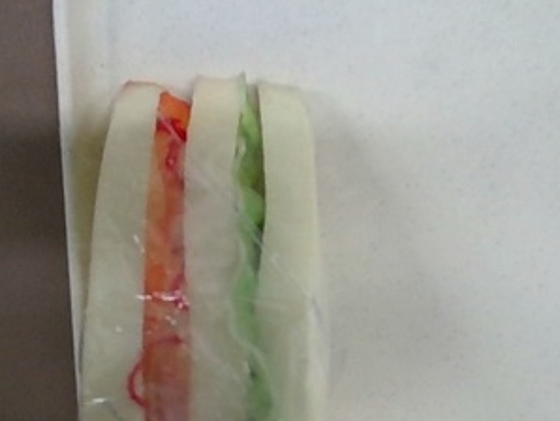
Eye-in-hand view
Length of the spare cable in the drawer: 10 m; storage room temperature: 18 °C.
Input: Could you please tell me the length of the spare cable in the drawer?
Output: 10 m
Input: Depth estimate for pixel (393,245), please. In cm, please. Roughly is fine.
Output: roughly 20cm
Input: Measure how far pixel (8,153) and the sandwich at (203,418) are from each other. In cm, please. Roughly is fine.
Output: roughly 11cm
Input: Compute the depth of pixel (8,153) in camera coordinates. In cm, please. Roughly is fine.
Output: roughly 20cm
Input: What's the distance to the sandwich at (203,418) from the camera position (cm)? Roughly is fine.
Output: roughly 12cm
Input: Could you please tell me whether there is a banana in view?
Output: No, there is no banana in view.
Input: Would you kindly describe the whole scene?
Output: A sandwich in clear wrapping lies on a plain, whitish surface, with its cut side facing the camera. It has three pieces of white bread, with an orange-red filling in one gap and a green filling in the other. A darker grey-brown strip runs along the left edge of the view.
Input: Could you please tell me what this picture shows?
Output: The picture shows a plastic-wrapped sandwich with white bread and layers of orange-red and green filling, lying on a pale surface.
